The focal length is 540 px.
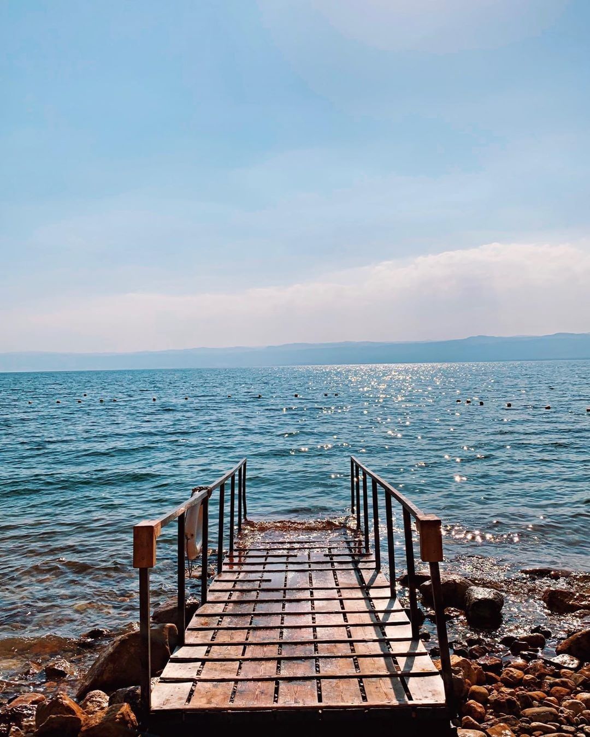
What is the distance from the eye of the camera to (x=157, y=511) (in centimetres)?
1377

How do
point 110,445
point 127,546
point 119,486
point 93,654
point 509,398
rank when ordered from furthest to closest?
point 509,398
point 110,445
point 119,486
point 127,546
point 93,654

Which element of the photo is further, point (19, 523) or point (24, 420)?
point (24, 420)

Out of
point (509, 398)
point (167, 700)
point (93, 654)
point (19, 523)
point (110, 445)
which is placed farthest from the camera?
point (509, 398)

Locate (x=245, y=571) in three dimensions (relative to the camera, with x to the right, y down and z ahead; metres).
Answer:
(-0.63, 2.58, 6.88)

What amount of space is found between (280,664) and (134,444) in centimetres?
2298

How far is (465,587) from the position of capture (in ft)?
25.4

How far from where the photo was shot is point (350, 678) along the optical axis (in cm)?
398

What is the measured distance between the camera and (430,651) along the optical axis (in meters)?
6.33

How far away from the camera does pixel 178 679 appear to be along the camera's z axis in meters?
4.00

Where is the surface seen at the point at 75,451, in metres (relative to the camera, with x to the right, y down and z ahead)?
(-9.84, 3.71, 24.19)

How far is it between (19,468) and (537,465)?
744 inches

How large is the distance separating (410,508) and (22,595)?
22.9 feet

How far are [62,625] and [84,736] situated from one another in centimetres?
344

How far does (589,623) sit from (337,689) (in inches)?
198

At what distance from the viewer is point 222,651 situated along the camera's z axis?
4.48 meters

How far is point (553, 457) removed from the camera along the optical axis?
67.0ft

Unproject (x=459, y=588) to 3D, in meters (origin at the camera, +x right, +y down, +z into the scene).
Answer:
(2.35, 3.16, 7.74)

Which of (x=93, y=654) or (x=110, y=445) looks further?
(x=110, y=445)

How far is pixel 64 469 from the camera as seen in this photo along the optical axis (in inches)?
774

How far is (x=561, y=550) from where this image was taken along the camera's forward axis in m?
10.3

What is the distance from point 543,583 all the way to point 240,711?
6675 mm

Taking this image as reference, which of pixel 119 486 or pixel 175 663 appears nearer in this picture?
pixel 175 663
